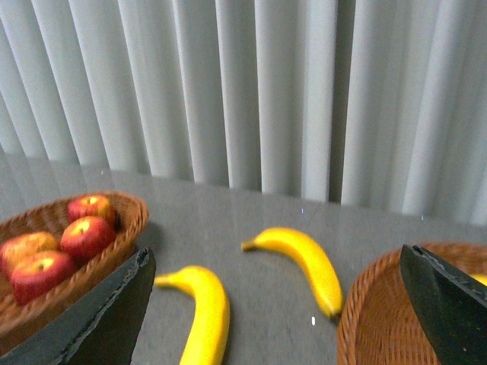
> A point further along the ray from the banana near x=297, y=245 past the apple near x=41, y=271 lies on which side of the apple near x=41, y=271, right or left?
left
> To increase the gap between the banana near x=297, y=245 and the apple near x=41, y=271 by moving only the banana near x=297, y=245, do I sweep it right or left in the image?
right
